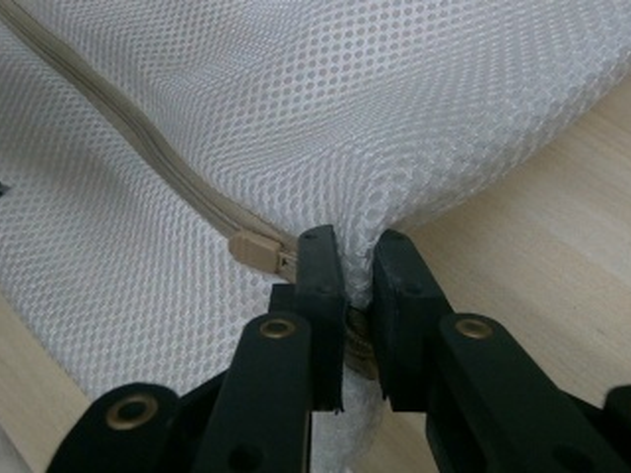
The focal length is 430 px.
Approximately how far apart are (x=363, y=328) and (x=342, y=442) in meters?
0.028

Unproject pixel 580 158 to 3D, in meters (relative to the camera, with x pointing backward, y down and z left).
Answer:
(-0.156, -0.028, -0.097)

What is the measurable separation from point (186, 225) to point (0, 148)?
0.104 metres

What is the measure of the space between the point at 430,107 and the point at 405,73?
38 millimetres

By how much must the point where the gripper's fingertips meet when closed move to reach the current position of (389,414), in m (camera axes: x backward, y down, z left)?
(-0.031, 0.053, -0.017)

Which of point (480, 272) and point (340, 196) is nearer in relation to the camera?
point (340, 196)

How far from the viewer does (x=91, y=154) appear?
0.185 metres

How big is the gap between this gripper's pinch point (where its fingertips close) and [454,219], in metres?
0.064

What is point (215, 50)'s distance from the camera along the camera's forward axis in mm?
186

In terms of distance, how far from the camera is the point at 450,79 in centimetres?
13.8

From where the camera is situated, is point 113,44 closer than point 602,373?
No

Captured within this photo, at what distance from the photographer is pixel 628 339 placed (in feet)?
0.450

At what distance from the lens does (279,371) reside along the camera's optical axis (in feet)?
0.198

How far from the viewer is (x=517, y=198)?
0.156 meters

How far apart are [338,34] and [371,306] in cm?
12.0

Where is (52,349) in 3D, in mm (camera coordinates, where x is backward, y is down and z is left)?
(-158, 42, 98)

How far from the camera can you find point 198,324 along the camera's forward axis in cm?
13.9

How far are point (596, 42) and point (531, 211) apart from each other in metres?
0.056

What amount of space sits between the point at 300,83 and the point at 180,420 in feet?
0.451

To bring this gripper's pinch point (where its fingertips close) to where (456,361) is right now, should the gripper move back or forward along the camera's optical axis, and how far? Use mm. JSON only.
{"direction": "back", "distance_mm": 50}

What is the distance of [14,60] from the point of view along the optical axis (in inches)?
7.76

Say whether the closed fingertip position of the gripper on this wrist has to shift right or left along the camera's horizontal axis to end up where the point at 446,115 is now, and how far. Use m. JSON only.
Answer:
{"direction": "right", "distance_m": 0.028}

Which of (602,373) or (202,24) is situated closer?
(602,373)

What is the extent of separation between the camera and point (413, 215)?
105 mm

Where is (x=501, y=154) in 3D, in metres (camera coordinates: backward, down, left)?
(-0.106, -0.020, -0.046)
